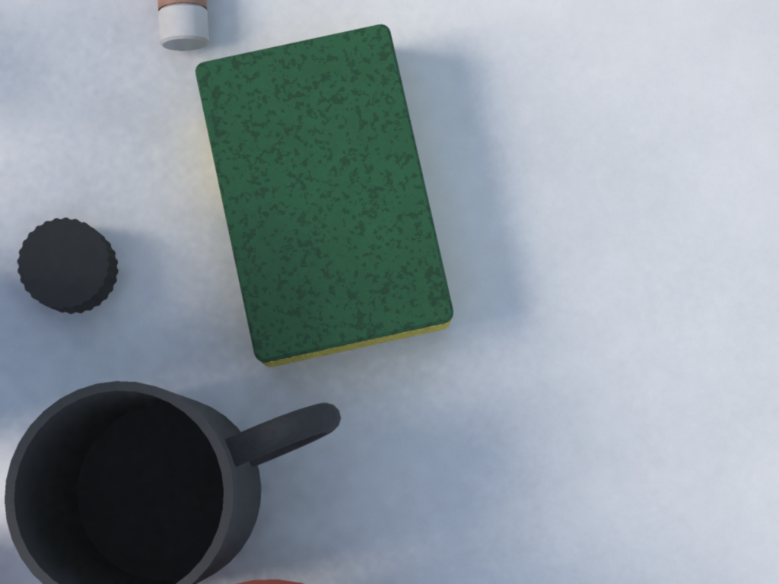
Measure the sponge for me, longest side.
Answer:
approximately 0.11 metres
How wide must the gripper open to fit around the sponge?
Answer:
approximately 0.07 metres
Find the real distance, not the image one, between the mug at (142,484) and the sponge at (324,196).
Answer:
approximately 0.13 metres
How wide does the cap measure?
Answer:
approximately 0.04 metres
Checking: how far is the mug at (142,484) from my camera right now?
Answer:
approximately 0.57 metres
